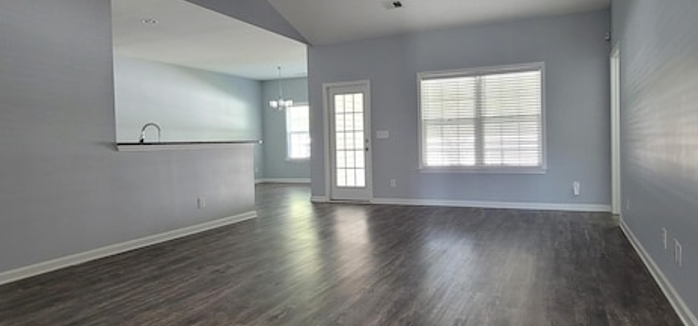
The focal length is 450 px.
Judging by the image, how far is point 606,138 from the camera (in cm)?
569

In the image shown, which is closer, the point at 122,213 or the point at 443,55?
the point at 122,213

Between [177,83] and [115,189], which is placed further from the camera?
[177,83]

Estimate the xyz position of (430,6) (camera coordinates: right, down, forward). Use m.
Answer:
(1.10, -2.10, 5.98)

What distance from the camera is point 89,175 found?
4.11 metres

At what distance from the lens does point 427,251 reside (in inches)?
159

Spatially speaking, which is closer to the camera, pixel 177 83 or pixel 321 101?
pixel 321 101

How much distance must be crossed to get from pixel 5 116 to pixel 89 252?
134cm

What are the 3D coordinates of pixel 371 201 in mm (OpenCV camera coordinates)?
(370, 612, 7232)

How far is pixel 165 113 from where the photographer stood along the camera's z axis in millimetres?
9016

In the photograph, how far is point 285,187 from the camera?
400 inches

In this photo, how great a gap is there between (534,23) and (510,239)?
3226mm

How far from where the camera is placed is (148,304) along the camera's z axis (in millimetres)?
2962

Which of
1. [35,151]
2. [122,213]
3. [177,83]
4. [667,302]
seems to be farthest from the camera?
[177,83]

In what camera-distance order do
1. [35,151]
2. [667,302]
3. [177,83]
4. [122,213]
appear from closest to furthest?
[667,302] → [35,151] → [122,213] → [177,83]

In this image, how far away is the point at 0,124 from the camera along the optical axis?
3490mm

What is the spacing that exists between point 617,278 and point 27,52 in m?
4.77

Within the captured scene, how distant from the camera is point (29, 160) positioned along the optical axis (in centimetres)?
368

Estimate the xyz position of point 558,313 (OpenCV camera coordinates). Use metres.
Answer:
(1.20, 0.85, 2.55)

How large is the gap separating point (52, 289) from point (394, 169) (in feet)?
15.5

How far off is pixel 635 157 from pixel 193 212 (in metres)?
4.54

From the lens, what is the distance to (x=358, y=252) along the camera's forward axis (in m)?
4.08

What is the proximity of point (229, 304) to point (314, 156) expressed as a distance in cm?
485
